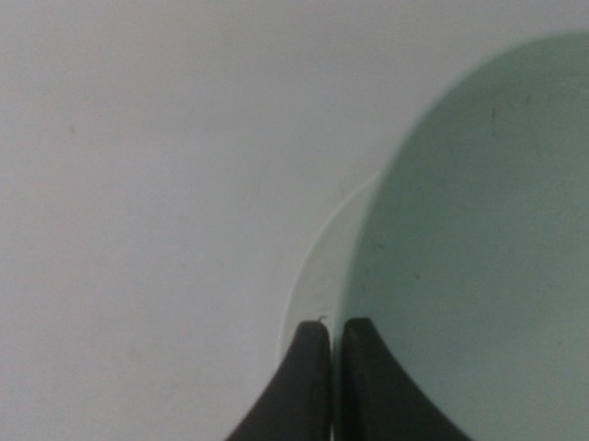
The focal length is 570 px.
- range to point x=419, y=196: 5.8 inches
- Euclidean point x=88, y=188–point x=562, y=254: 6.5 inches
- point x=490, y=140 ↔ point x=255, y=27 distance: 5.2 inches
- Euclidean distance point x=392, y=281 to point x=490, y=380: 1.5 inches
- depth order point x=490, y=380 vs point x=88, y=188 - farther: point x=88, y=188
